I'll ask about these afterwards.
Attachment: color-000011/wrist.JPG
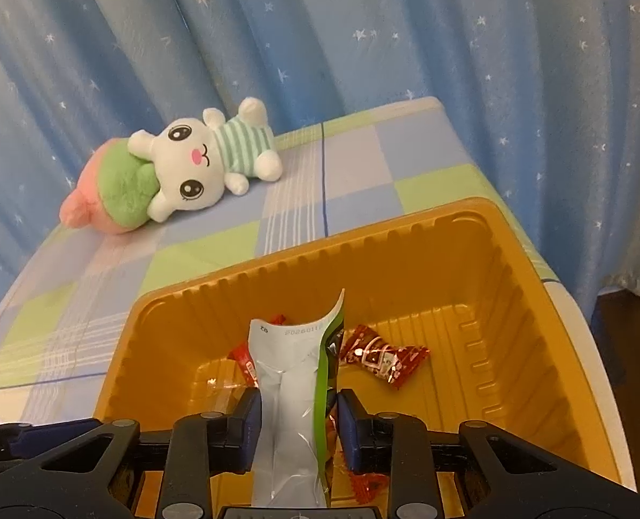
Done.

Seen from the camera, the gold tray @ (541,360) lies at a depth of 160 mm.
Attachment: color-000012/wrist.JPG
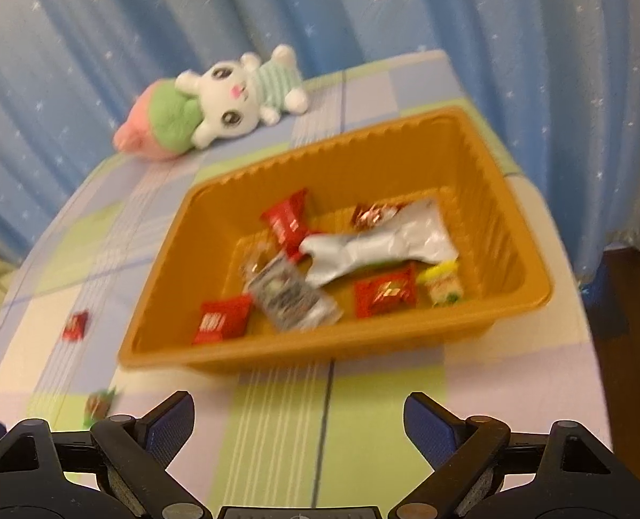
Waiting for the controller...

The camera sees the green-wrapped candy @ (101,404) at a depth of 300 mm.
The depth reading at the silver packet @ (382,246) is 294 mm.
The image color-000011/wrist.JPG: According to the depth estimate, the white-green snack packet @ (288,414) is 129 mm from the camera.
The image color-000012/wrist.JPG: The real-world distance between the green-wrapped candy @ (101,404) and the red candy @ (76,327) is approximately 142 mm.
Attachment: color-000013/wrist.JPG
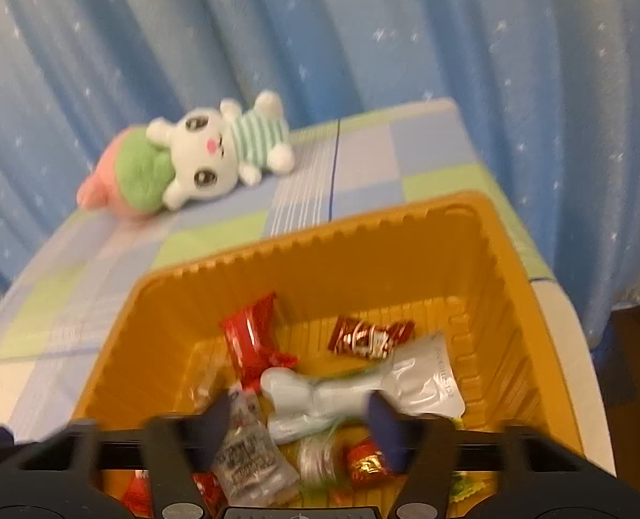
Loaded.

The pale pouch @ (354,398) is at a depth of 210 mm.
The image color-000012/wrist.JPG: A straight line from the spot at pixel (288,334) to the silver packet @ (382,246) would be 114 mm long.
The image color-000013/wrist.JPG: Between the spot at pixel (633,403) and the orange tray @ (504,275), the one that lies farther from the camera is the spot at pixel (633,403).
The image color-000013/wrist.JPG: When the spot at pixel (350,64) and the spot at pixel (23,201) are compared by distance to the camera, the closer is the spot at pixel (350,64).
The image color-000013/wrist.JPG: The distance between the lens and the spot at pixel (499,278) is 191 mm.
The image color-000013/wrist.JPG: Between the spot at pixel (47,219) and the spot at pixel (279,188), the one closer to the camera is the spot at pixel (279,188).
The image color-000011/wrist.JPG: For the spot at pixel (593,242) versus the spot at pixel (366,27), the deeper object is the spot at pixel (593,242).
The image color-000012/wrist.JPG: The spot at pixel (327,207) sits 375 mm from the camera.
